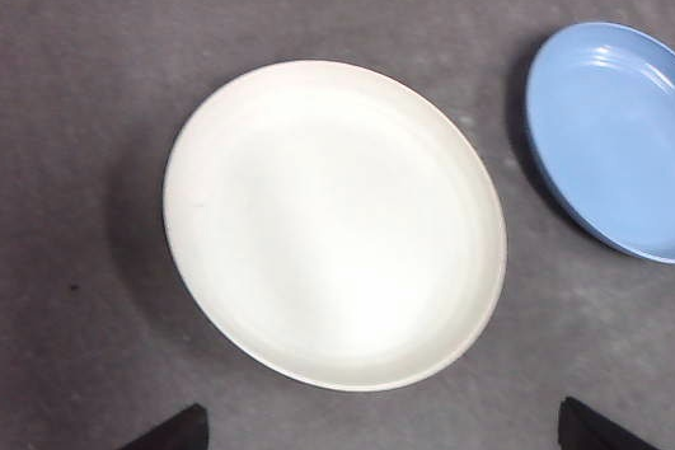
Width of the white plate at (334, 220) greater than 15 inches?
No.

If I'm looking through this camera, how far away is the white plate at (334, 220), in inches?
13.9 inches.

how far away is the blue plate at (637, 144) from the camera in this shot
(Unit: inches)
18.2 inches.

